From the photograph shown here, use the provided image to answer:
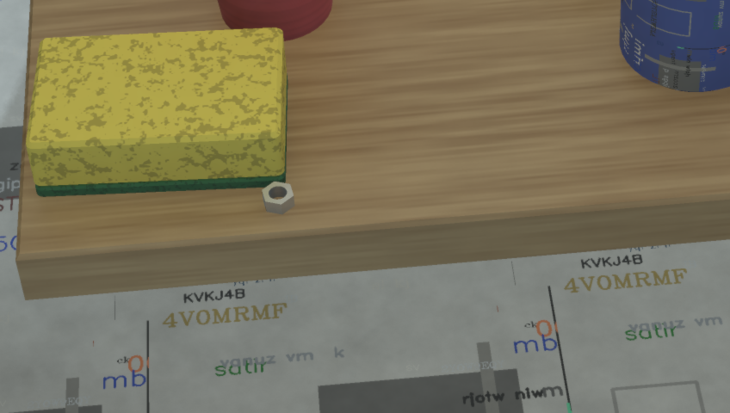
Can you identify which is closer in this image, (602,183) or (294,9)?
(602,183)

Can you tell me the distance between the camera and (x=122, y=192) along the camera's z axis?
973 mm

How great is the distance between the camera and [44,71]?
98.5 centimetres

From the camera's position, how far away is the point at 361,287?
2074 millimetres

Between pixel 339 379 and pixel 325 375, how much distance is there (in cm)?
1.4

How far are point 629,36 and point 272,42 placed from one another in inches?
6.42

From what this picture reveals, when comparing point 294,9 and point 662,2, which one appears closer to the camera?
point 662,2

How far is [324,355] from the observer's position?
2.017 m

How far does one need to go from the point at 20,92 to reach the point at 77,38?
1311 mm

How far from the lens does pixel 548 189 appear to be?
96.3 cm

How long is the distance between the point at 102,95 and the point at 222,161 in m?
0.063

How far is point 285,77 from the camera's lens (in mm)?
1002

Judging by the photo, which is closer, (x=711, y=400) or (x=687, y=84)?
(x=687, y=84)

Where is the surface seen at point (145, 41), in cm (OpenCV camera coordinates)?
(-10.0, -7.5, 99.6)

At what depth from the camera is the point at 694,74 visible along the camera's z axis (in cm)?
98.6

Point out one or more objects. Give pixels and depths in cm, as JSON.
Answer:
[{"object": "nut", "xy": [278, 192], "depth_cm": 96.7}]

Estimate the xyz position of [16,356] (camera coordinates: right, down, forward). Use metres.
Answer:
(-0.325, 0.140, 2.036)

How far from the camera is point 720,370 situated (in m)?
1.982
